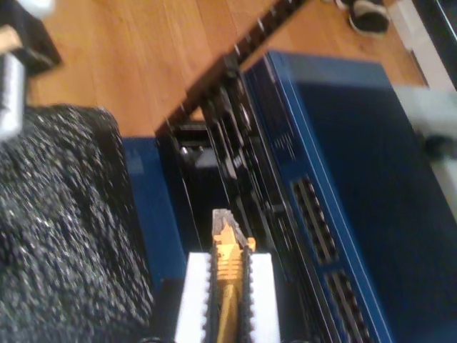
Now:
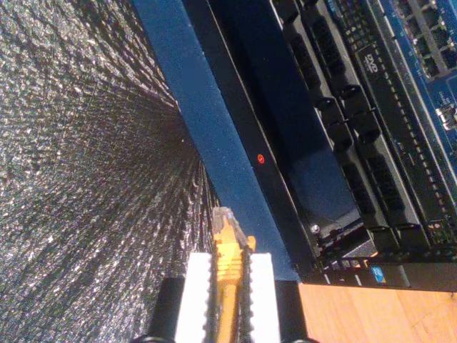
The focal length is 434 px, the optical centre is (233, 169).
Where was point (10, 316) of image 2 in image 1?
out of view
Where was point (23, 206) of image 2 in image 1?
out of view
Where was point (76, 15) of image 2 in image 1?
[102, 265]
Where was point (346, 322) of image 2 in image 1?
out of view
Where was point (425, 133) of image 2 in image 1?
out of view
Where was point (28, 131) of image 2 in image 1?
out of view
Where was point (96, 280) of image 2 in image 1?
out of view
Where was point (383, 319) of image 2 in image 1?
out of view
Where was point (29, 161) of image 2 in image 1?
out of view
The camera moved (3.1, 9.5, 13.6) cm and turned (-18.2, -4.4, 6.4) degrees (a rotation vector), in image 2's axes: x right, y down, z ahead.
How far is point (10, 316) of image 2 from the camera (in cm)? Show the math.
Same point in image 1: out of view, so can't triangulate
Depth by eye ~ 32.0 cm
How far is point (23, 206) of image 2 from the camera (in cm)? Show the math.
Same point in image 1: out of view, so can't triangulate
Depth by eye ~ 34.1 cm
